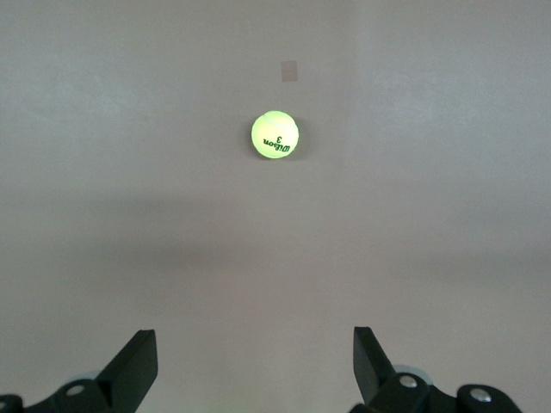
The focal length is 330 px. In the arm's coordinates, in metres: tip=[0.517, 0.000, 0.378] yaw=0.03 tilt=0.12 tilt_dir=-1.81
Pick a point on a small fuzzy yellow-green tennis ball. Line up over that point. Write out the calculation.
Small fuzzy yellow-green tennis ball: pixel (274, 133)
Spot straight below the gripper: (279, 200)
Offset right in the image ≈ -0.003 m
Offset up in the image ≈ 0.104 m
Image right, in the arm's axes = (cos(yaw), sin(yaw)) = (cos(0.03), sin(0.03)) = (1.000, 0.030)
Image up, in the arm's axes = (-sin(yaw), cos(yaw)) = (-0.030, 1.000)
Move = offset right × image right + offset up × image up = -0.003 × (1.000, 0.030) + 0.104 × (-0.030, 1.000) = (-0.006, 0.104) m
Goal = tip + move = (0.517, 0.000) + (-0.006, 0.104) = (0.511, 0.104) m
Length of the move = √((-0.006)² + 0.104²) = 0.104 m
Lined up to begin with (within 0.02 m)? 0.104 ≥ 0.02, so no
